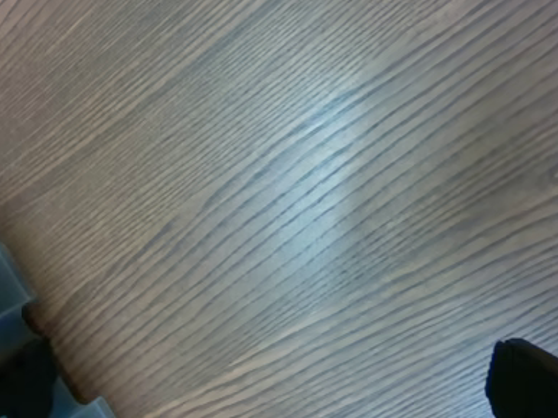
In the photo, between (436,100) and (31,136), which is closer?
(436,100)

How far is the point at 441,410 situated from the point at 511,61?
248 millimetres

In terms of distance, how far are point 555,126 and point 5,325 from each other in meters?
0.437

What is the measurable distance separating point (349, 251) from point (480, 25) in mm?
177

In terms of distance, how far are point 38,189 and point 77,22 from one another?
0.469ft

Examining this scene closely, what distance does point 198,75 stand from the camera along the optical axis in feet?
1.146

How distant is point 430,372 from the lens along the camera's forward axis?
0.343 meters

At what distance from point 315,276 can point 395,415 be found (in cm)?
12.0

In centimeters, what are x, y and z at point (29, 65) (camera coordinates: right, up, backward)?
(-20.8, 11.9, -37.9)

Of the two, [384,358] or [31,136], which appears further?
[31,136]

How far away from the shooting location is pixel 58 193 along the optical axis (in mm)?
390

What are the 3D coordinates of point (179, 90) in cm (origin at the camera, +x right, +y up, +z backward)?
(-7.6, 9.1, -35.4)

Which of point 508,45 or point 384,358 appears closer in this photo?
point 508,45

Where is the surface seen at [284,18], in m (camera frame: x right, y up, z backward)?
(0.004, 0.137, -0.330)

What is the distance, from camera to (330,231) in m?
0.344

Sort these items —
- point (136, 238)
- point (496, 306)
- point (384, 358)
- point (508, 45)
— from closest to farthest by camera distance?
1. point (508, 45)
2. point (496, 306)
3. point (384, 358)
4. point (136, 238)

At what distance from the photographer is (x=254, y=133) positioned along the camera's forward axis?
34.6 centimetres

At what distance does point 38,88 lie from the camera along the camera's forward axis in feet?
1.248

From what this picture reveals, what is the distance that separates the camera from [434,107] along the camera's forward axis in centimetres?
31.7

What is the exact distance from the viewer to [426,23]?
0.311 metres

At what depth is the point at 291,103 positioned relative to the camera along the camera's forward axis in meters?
0.337

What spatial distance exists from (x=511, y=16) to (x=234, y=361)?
0.318 meters

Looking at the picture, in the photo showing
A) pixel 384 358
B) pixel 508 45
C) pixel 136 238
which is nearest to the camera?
pixel 508 45
